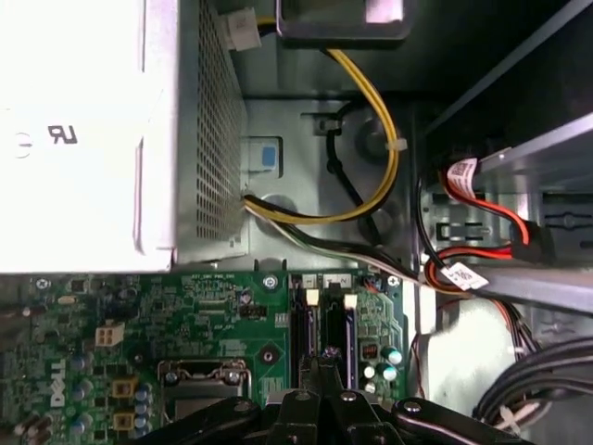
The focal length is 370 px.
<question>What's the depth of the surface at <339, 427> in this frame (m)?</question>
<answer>~0.088 m</answer>
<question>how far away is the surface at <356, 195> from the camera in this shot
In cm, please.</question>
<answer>~22.9 cm</answer>
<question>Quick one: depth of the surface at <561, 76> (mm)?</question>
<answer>~116 mm</answer>
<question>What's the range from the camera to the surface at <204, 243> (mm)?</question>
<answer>~104 mm</answer>
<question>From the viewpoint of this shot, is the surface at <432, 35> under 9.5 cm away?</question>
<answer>no</answer>
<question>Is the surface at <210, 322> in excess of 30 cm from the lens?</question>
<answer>no</answer>
